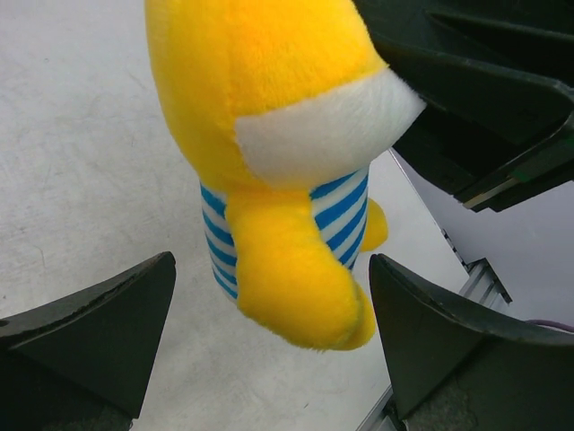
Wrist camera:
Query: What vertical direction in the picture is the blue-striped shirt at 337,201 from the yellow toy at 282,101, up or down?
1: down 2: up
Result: 1
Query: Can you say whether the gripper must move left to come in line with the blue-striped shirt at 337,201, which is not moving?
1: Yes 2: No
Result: 2
